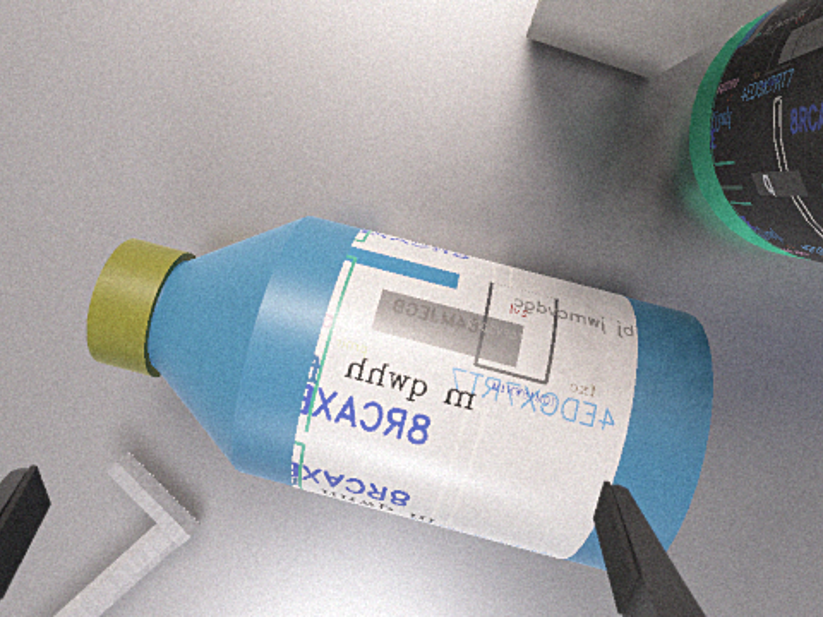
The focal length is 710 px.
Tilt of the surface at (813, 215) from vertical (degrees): 0
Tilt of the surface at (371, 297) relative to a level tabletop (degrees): 40
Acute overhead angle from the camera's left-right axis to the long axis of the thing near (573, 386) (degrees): 14
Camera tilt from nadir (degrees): 10
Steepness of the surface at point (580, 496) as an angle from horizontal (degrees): 11
